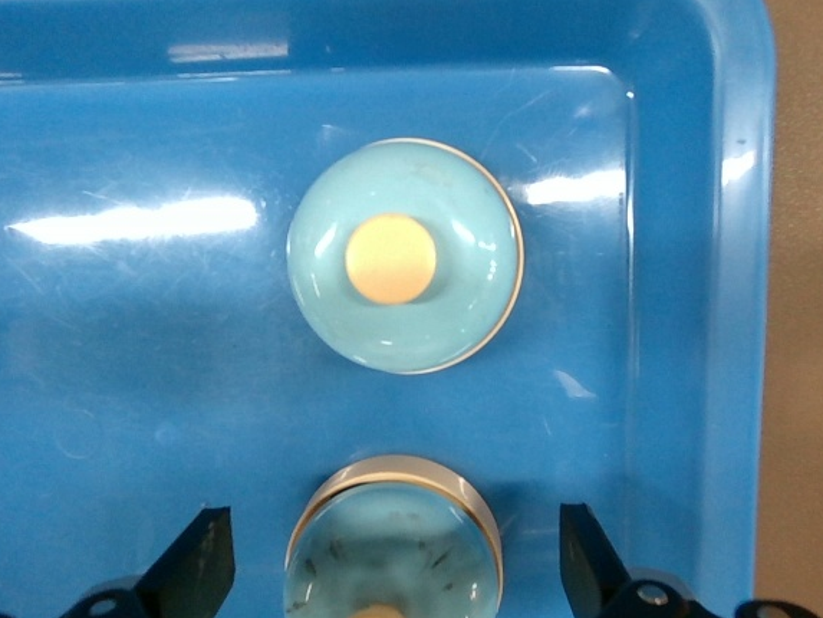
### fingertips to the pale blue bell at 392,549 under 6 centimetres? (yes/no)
yes

